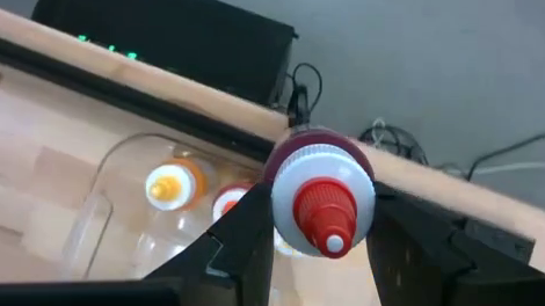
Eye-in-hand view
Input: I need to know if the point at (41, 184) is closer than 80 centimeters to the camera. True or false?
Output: True
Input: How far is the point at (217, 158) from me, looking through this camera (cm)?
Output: 32 centimeters
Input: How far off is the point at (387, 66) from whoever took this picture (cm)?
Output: 118 centimeters
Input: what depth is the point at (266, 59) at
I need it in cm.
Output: 68 centimeters
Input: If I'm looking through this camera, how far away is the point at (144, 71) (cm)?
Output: 33 centimeters
